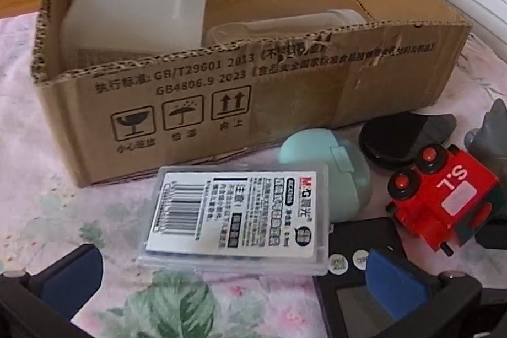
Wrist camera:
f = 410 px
[request] If you stood in front of the camera, facing it, which way, right or left, would you turn your head to look straight at the cardboard box at [124, 118]?
[reply] Right
[request] For the white container at [112, 21] to come early in a sideways sweep across the picture, which side should the sweep start on, right or left?
[reply] Left
